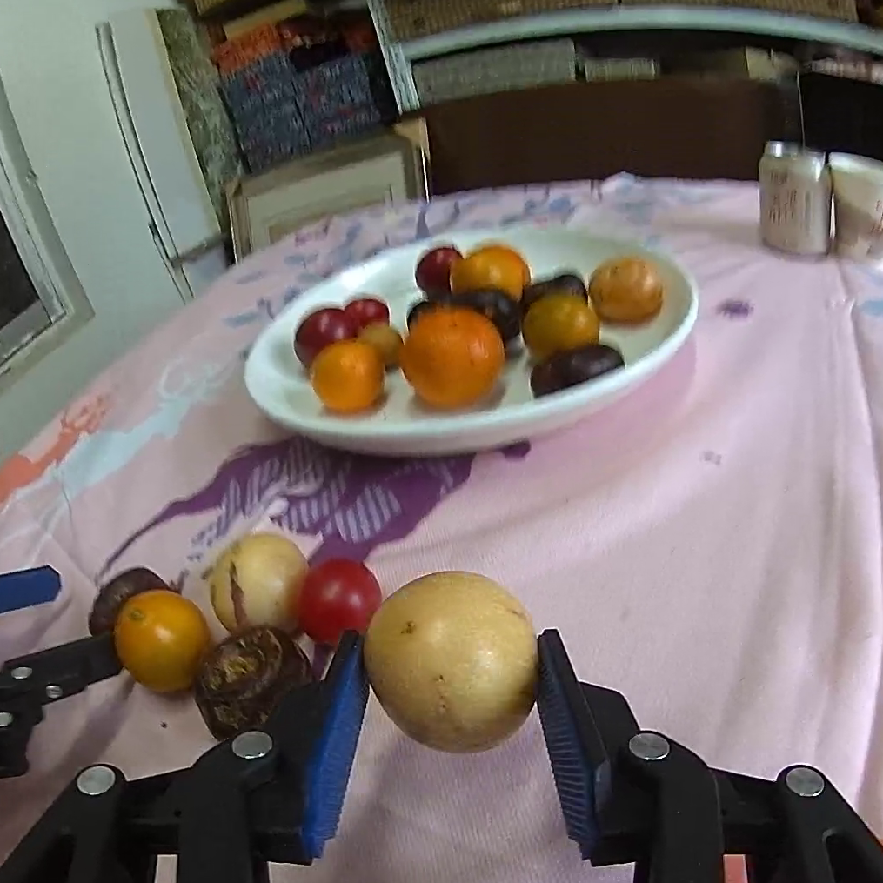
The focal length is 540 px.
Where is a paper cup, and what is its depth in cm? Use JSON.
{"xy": [867, 236], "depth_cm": 28.6}
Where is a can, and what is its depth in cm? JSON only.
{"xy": [795, 181], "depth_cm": 29.4}
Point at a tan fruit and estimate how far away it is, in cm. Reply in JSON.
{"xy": [451, 645], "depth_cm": 10.4}
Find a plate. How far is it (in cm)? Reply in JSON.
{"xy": [404, 429], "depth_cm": 19.9}
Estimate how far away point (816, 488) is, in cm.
17.6
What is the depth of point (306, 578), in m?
0.17
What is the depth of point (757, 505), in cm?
17.9
